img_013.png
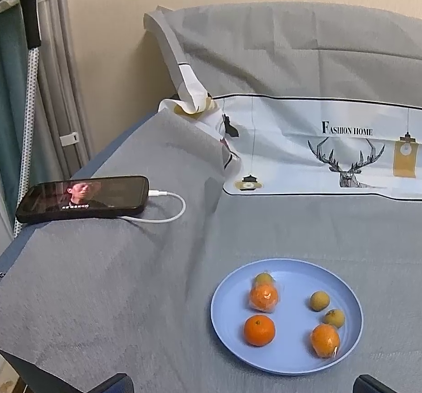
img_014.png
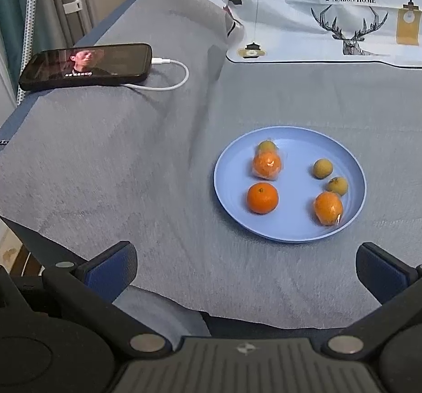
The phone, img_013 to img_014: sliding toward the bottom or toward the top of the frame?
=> toward the top
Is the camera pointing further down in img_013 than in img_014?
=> no
